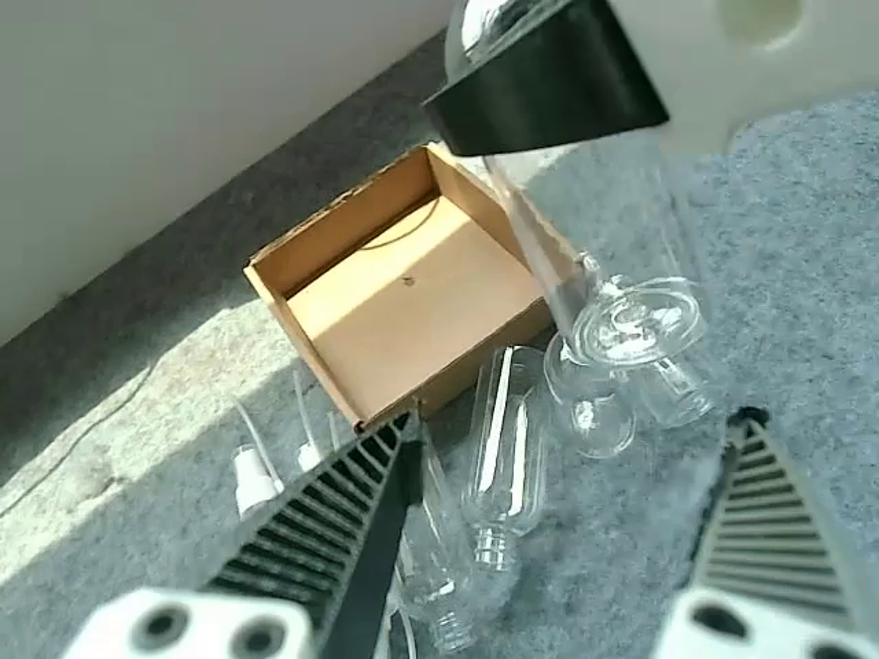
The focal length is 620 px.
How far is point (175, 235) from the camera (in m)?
0.474
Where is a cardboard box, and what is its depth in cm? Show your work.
Pixel: (401, 282)
Endpoints: (304, 359), (507, 223)
Size in pixels = sqrt((507 - 304)^2 + (359 - 223)^2) = 244 px
True size: about 15.1 cm
Depth = focal length * true size / size in pixels = 620 * 15.1 / 244 = 38.4 cm
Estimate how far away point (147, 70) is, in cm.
43.4
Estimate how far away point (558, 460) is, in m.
0.323
